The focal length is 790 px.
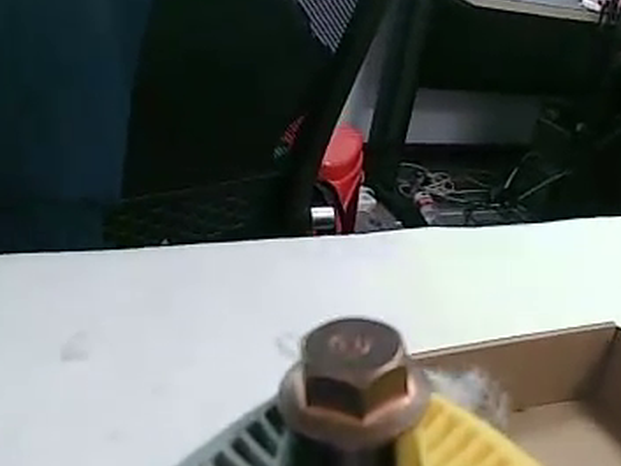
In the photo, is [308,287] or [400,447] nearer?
[400,447]

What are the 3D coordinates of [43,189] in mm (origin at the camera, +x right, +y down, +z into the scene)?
(-219, -36, 686)

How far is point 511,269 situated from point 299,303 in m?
0.25

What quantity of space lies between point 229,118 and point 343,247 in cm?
22.9

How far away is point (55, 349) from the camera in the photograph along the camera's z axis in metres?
0.54

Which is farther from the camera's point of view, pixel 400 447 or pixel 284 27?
pixel 284 27

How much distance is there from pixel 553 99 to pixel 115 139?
2221mm

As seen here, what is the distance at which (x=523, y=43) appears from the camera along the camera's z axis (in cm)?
251.5

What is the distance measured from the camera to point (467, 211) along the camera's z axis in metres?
2.40

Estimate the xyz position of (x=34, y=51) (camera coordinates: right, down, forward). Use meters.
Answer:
(-0.208, -0.138, 0.634)

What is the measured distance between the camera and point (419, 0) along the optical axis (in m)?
2.32

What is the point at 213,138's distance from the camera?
0.88 metres

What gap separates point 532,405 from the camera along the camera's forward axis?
1.830 ft

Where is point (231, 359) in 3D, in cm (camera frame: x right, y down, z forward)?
(-5.4, 8.7, 55.3)

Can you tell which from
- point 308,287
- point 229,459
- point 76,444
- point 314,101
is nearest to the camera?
point 229,459

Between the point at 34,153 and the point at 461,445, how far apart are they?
62.3cm

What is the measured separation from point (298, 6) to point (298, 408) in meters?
0.73

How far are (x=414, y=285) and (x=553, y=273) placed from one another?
0.539 feet

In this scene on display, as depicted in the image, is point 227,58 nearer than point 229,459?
No

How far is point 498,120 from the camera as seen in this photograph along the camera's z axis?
275.9cm

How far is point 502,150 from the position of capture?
2.83 meters

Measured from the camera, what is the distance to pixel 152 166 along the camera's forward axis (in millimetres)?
852

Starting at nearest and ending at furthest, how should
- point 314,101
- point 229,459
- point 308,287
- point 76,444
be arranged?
point 229,459 < point 76,444 < point 308,287 < point 314,101
